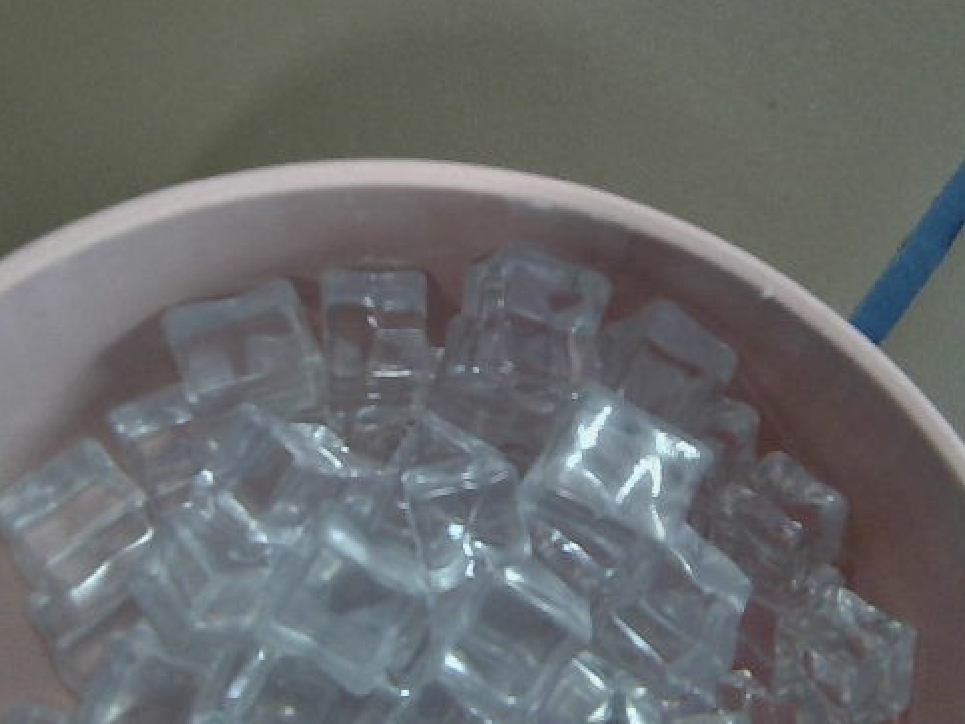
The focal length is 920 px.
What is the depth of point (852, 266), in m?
0.223
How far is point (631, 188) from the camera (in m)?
0.219
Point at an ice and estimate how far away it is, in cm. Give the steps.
Position in the image: (246, 346)
Edges: (183, 375), (313, 339)
Span in pixels = sqrt((313 - 183)^2 + (375 - 339)^2) = 135 px
Actual span ≈ 2.4 cm
Distance from the camera = focal length * actual span / span in pixels = 920 * 2.4 / 135 = 16.4 cm
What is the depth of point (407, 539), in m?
0.164
